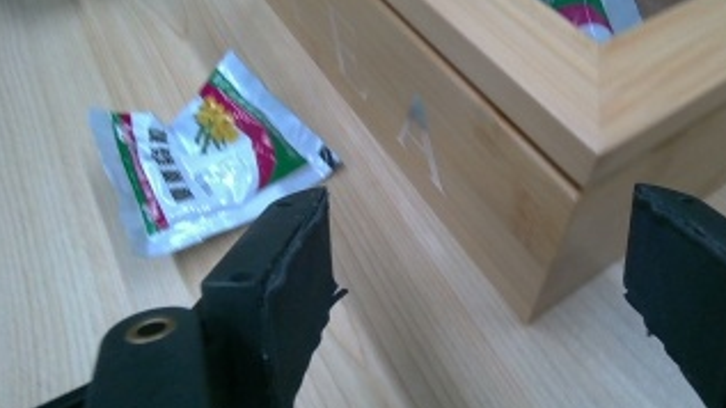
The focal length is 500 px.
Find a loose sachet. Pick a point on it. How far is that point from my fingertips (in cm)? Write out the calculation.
Where the fingertips would meet: at (478, 212), depth ~ 11.2 cm
Loose sachet: at (200, 154), depth ~ 20.1 cm
Forward = object depth - fingertip depth = 20.1 - 11.2 = 8.9 cm
Right of the fingertips ~ -10.5 cm
Down from the fingertips ~ -1.8 cm
Straight-line distance = sqrt(forward**2 + right**2 + down**2) = sqrt(8.9**2 + (-10.5)**2 + (-1.8)**2) = 13.9 cm
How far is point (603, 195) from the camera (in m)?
0.114
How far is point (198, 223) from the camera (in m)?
0.177
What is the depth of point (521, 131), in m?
0.116
